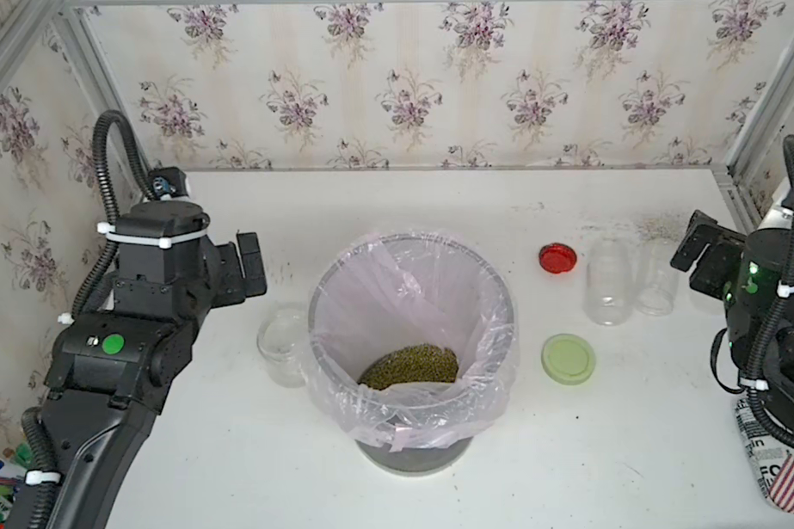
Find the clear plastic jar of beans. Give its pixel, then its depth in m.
(612, 258), 1.075 m
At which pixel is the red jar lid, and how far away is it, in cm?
(554, 259), 109.4 cm
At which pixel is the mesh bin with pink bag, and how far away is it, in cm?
(410, 345), 95.4 cm
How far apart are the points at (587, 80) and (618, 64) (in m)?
0.06
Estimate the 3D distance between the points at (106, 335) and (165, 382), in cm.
5.5
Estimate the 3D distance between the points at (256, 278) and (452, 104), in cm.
62.6
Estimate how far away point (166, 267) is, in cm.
49.8
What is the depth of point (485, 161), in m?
1.28
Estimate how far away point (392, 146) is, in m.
1.23
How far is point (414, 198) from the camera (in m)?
1.22
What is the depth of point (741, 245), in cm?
61.1
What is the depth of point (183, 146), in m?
1.22
